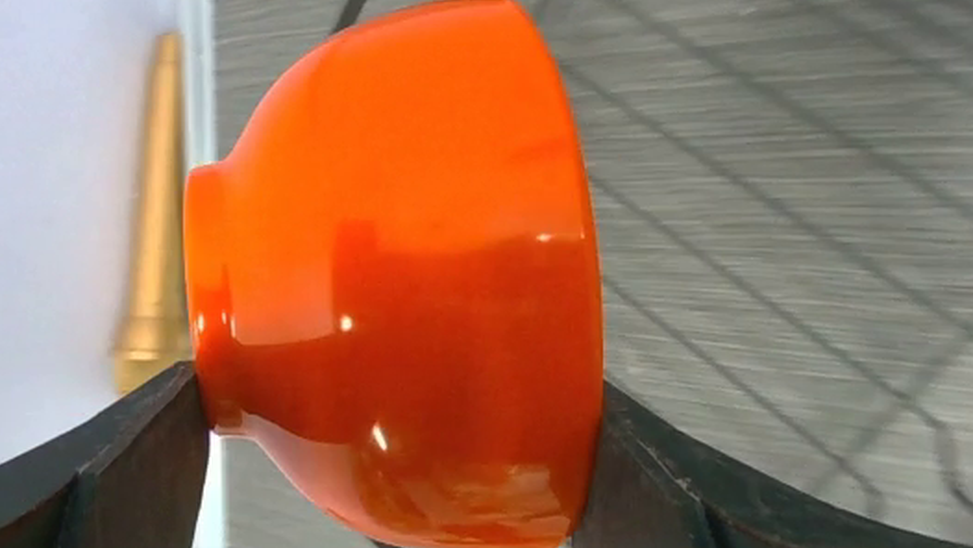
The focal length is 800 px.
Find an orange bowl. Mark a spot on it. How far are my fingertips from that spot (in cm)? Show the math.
Where the fingertips would meet: pixel (378, 380), depth: about 14.9 cm
Orange bowl: pixel (393, 237), depth: about 10.9 cm
Forward = object depth - fingertip depth = 10.9 - 14.9 = -4.0 cm
Right of the fingertips: about 0.3 cm
Down from the fingertips: about -2.4 cm
Distance = sqrt(forward^2 + right^2 + down^2) = sqrt((-4.0)^2 + 0.3^2 + (-2.4)^2) = 4.7 cm
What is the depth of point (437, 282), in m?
0.11
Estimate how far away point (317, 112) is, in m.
0.12
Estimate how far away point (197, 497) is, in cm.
13.6
